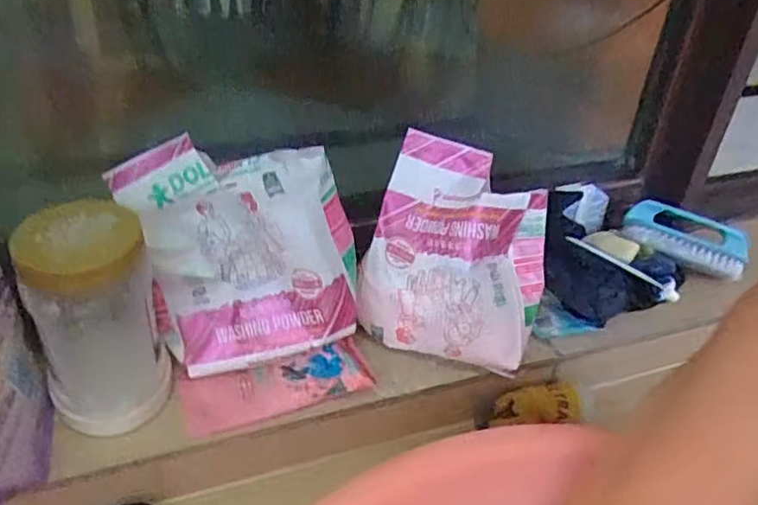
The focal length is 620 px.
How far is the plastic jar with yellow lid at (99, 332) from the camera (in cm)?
50.6
